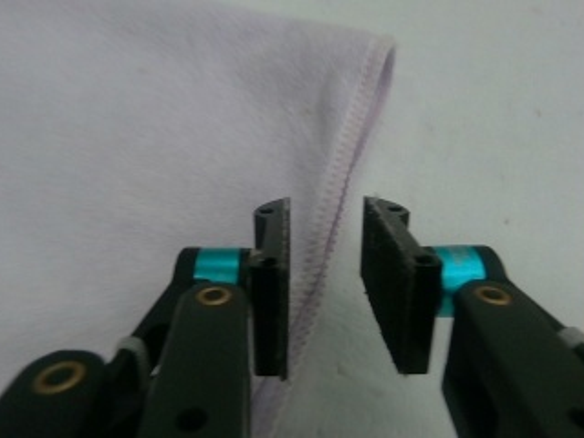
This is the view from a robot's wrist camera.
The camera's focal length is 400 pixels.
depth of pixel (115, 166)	5 inches
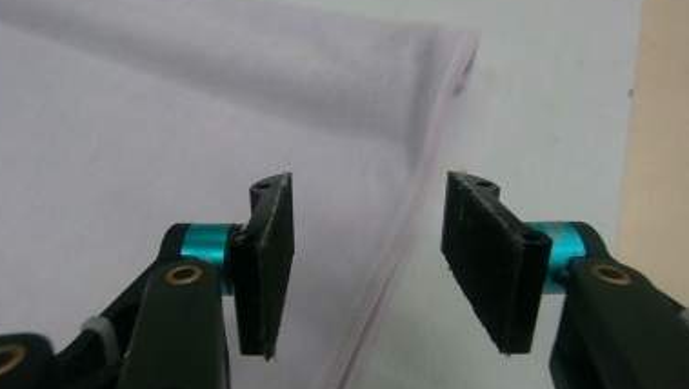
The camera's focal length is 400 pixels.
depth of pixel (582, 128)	7 inches
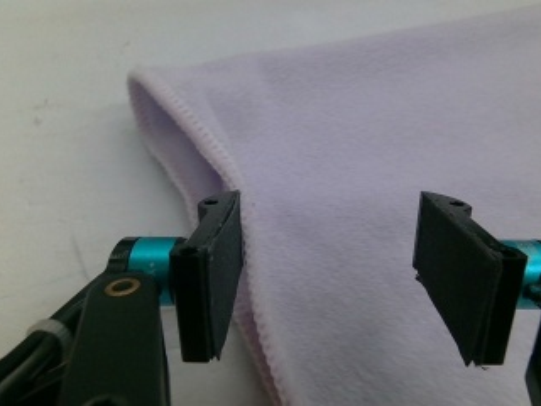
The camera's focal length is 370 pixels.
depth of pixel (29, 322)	4 inches
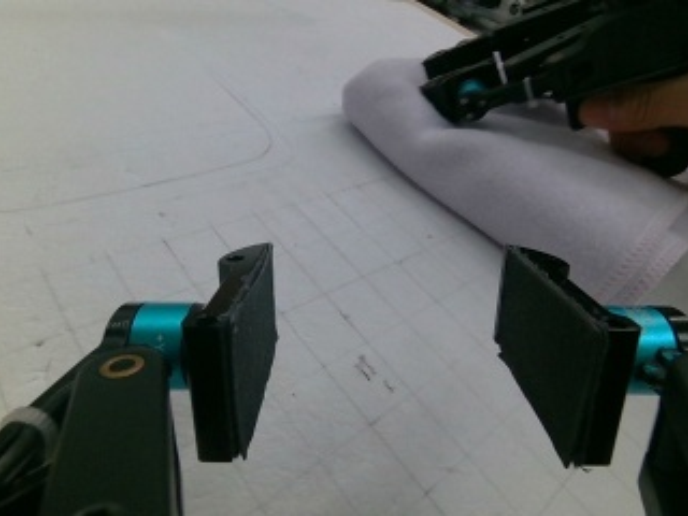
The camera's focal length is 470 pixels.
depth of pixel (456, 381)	6 inches
